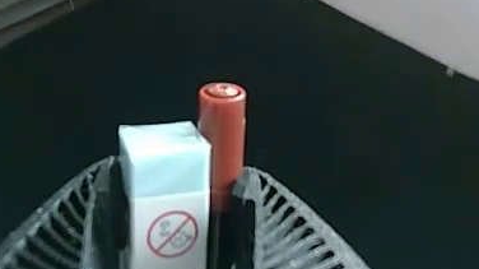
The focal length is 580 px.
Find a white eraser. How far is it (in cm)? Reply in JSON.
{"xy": [163, 157], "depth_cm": 11.2}
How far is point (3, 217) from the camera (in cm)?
46.1
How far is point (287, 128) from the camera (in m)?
0.51
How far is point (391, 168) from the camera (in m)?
0.46
